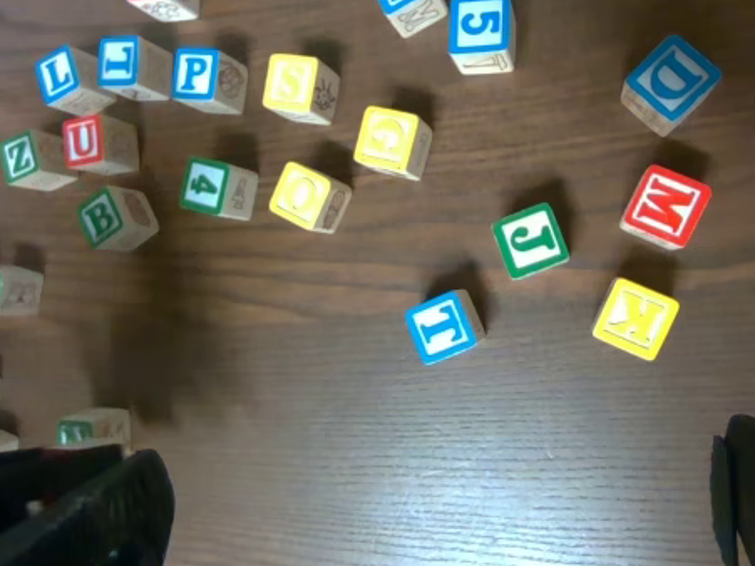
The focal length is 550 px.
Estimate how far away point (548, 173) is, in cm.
29.1
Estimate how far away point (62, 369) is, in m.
0.382
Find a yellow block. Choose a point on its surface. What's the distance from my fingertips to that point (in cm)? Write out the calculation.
Where the fingertips would meet: at (425, 480), depth ~ 9.5 cm
Yellow block: at (303, 190), depth ~ 29.6 cm
Forward = object depth - fingertip depth = 29.6 - 9.5 = 20.1 cm
Right of the fingertips ~ -6.7 cm
Down from the fingertips ~ -8.4 cm
Total distance = sqrt(forward**2 + right**2 + down**2) = sqrt(20.1**2 + (-6.7)**2 + (-8.4)**2) = 22.8 cm
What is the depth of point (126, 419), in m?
0.364
